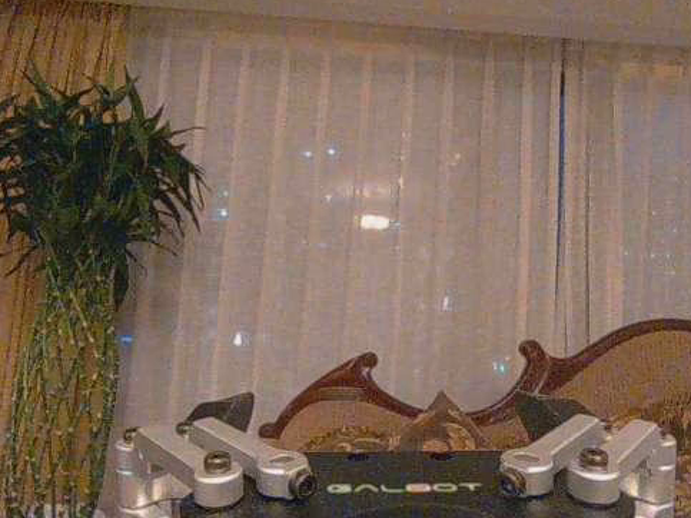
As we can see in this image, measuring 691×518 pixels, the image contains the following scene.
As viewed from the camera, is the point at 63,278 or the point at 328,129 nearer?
the point at 63,278

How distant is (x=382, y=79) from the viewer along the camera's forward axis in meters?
2.701

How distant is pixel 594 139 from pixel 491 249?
0.751 metres

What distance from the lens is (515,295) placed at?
8.467ft

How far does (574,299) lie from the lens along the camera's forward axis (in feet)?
8.567

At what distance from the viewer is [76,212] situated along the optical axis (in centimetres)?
169.2

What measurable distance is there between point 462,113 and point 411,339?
109.2cm

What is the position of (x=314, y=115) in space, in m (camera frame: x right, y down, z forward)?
(-0.147, -0.675, 2.679)

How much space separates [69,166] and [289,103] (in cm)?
123.5

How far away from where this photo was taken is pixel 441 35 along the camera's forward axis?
2.730m

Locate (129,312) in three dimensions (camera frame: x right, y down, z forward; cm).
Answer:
(-96.8, 24.1, 254.3)

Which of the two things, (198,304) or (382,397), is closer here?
(382,397)

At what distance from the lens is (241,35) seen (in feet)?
8.946

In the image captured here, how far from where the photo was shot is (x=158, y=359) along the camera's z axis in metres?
2.548

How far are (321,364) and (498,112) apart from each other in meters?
1.445

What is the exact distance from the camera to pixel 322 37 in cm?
272.6

